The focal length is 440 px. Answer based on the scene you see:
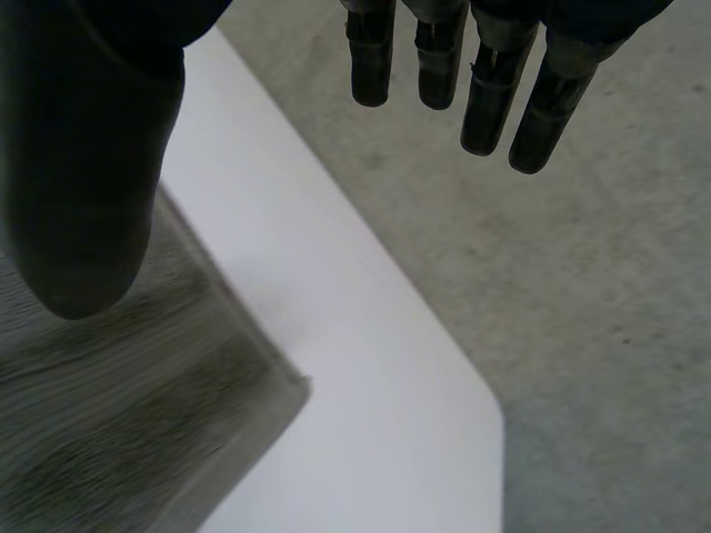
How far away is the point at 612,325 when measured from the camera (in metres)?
0.623

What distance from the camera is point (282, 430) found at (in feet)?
1.036

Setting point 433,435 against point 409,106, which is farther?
point 409,106

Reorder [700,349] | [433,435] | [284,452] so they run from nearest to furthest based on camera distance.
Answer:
[284,452]
[433,435]
[700,349]

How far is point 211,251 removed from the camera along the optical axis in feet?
1.226

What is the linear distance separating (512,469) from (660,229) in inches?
17.60

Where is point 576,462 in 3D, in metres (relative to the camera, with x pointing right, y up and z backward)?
(0.359, -0.320, -0.694)

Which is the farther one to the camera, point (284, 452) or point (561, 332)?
point (561, 332)

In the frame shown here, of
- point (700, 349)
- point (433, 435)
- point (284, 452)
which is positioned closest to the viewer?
point (284, 452)

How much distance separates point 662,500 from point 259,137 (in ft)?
2.641

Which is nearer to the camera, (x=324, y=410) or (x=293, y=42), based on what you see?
(x=324, y=410)

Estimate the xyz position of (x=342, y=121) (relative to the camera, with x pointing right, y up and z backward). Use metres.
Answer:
(-0.014, 0.218, -0.674)

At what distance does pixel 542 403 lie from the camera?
68.7 cm

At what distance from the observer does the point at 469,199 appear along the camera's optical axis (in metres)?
0.643

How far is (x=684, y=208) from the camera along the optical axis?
0.557 m

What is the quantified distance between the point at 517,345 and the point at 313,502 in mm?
472

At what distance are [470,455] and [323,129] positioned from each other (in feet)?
1.664

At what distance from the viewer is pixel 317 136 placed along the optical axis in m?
0.693

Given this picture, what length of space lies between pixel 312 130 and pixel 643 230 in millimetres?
495

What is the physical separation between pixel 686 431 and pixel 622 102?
474 mm

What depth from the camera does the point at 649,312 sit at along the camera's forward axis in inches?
23.69

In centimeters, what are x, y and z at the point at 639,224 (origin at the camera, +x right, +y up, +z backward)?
(38.4, 5.1, -57.9)

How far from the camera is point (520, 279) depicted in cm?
64.9
